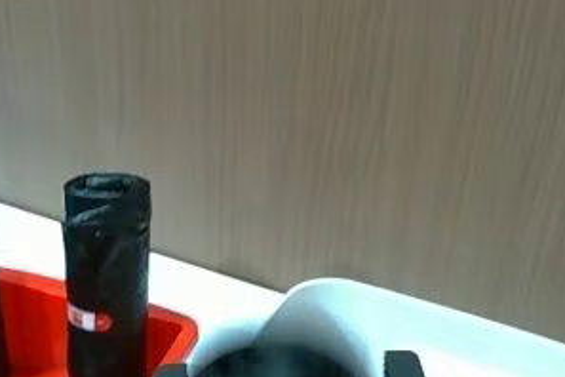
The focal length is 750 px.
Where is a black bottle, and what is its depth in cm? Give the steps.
Position in the image: (107, 227)
Edges: (69, 309), (145, 309)
Size in pixels = 145 - 69 = 76 px
True size ≈ 4.3 cm
Depth = focal length * true size / size in pixels = 750 * 4.3 / 76 = 42.4 cm
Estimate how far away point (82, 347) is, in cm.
42.1
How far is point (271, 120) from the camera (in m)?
0.54
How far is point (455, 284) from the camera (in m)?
0.54
